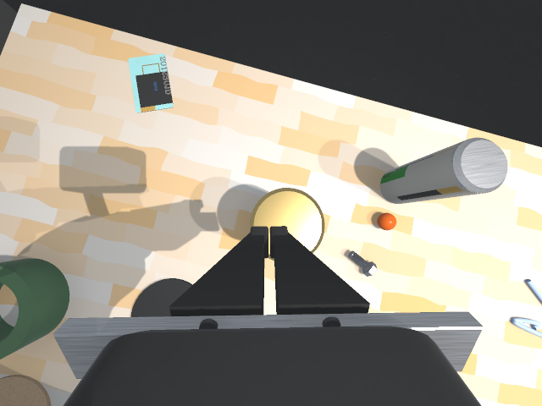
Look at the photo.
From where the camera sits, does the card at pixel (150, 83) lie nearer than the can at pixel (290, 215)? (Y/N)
N
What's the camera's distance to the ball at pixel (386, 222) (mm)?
Approximately 308 mm.
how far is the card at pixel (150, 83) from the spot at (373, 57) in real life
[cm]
That's roughly 145.0 cm.
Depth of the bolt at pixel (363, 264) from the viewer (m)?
The bolt at pixel (363, 264) sits about 0.311 m away.
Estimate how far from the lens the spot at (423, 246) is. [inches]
Approximately 13.0 in.
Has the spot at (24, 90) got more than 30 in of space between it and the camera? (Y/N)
N
